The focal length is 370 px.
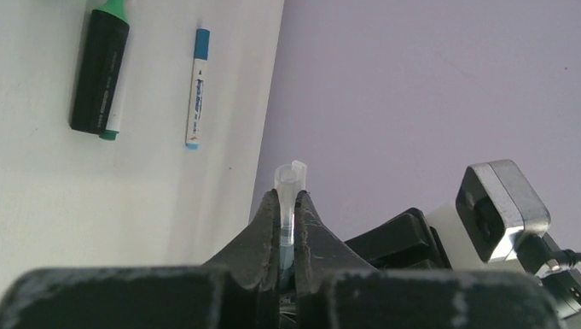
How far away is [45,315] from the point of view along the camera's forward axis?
3.2cm

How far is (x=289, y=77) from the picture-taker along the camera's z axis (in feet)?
2.493

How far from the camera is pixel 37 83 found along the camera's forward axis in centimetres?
19.3

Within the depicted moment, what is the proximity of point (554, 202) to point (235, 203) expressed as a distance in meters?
0.588

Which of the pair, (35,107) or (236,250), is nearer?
(236,250)

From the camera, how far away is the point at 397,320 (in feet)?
0.103

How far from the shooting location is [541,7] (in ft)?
2.317

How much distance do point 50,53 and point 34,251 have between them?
0.111 metres

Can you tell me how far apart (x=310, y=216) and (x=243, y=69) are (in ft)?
1.469

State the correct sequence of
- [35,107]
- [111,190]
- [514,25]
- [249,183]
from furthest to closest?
1. [514,25]
2. [249,183]
3. [111,190]
4. [35,107]

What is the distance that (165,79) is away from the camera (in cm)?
32.0

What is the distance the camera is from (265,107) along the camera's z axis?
2.281ft

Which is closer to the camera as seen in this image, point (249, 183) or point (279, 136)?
point (249, 183)

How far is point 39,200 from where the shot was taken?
0.206m

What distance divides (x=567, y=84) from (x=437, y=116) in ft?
0.824

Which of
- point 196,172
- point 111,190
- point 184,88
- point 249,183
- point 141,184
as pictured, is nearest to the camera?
point 111,190

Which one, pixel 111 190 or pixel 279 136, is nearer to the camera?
pixel 111 190

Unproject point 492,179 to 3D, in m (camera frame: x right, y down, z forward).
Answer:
(0.102, 0.008, 0.184)

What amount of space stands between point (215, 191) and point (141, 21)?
10.18 inches

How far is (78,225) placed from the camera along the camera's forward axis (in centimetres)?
24.0

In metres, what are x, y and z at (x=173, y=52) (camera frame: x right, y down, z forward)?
(-0.105, -0.100, 0.327)

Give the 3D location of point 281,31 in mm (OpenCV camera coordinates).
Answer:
(-18, -282, 769)

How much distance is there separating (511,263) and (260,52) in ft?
1.666
